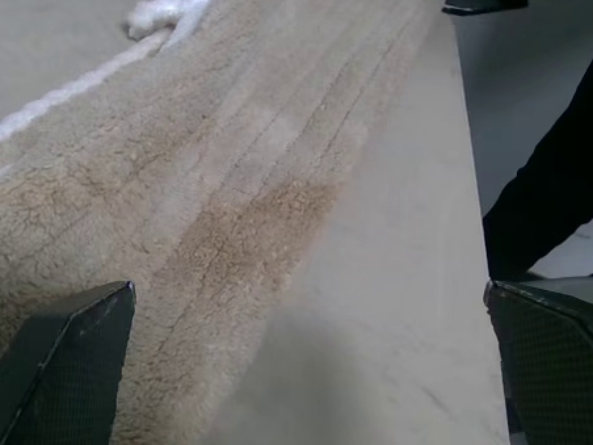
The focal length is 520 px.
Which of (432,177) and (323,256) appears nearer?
(323,256)

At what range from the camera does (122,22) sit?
21.7 cm

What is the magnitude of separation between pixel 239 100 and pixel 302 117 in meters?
0.027

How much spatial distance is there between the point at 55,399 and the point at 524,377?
0.075m

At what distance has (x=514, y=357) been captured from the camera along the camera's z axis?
0.307ft

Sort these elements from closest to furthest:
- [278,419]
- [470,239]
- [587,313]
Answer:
[587,313] → [278,419] → [470,239]

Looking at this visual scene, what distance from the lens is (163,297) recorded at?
0.374 ft

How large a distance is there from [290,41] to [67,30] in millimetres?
90

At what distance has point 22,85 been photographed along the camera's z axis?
0.173 meters

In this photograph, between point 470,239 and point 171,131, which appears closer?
point 171,131

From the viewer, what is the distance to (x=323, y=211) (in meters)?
0.170

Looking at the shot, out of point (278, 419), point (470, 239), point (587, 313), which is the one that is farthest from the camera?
point (470, 239)

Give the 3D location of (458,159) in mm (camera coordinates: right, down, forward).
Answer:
(70, -27, 233)

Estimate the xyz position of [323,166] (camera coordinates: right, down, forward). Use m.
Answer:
(0.009, -0.019, 0.184)

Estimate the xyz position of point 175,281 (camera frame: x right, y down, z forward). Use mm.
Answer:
(-28, 14, 118)

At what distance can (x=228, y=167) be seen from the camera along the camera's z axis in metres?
0.153

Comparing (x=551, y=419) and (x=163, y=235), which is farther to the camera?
(x=163, y=235)

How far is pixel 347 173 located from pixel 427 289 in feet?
0.164

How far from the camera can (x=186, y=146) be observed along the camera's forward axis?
0.147 meters

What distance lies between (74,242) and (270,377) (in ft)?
0.187

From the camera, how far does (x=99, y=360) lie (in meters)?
0.078

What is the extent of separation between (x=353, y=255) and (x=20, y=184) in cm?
9.9

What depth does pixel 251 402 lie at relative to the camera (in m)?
0.120
